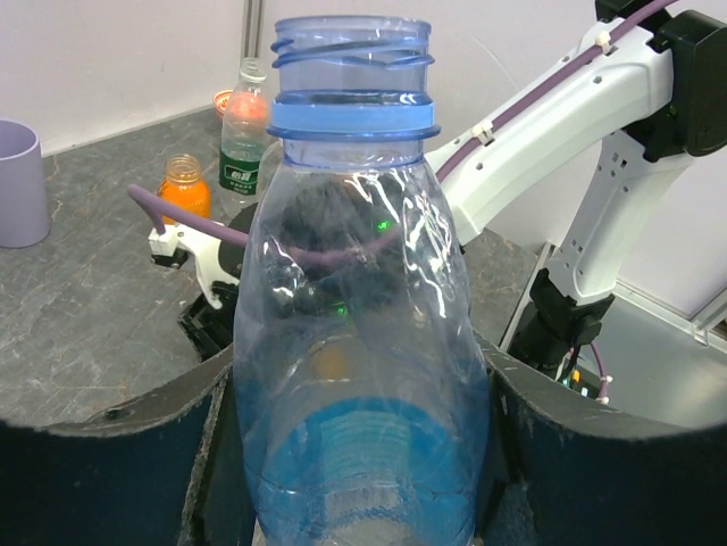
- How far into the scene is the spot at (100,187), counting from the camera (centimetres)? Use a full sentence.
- The camera sees the spot at (100,187) at a depth of 64.3 cm.
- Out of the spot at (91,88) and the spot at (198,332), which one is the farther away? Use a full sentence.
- In this photo, of the spot at (91,88) and the spot at (198,332), the more distant one is the spot at (91,88).
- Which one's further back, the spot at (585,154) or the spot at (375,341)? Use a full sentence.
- Comparing how far the spot at (585,154) and the spot at (375,341) are from the camera, the farther is the spot at (585,154).
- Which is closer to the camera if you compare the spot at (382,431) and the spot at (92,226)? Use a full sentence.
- When the spot at (382,431) and the spot at (92,226) are compared by distance to the camera, the closer is the spot at (382,431).
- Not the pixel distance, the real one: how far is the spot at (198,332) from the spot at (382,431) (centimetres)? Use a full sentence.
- The distance from the spot at (198,332) to the spot at (382,431) is 31.6 cm.
